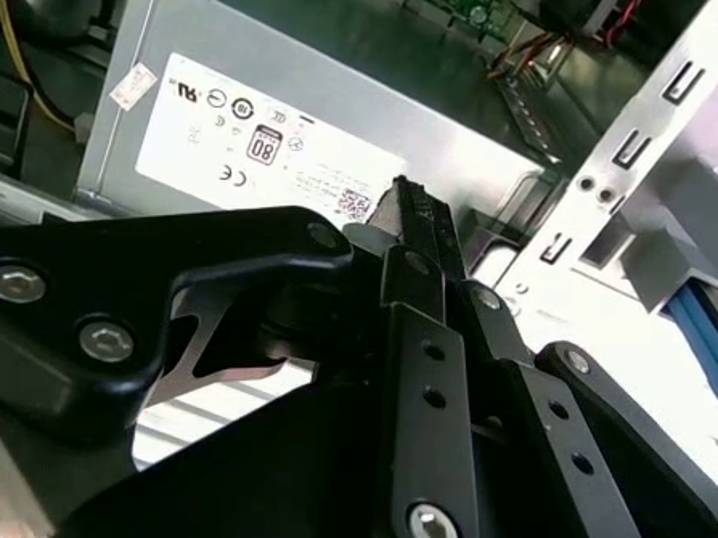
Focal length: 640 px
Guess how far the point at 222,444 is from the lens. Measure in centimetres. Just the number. 7.3
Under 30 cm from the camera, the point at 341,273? yep
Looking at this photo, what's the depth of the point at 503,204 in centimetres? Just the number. 20.6
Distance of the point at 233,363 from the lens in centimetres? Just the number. 10.6
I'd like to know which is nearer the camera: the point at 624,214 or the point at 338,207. point at 338,207
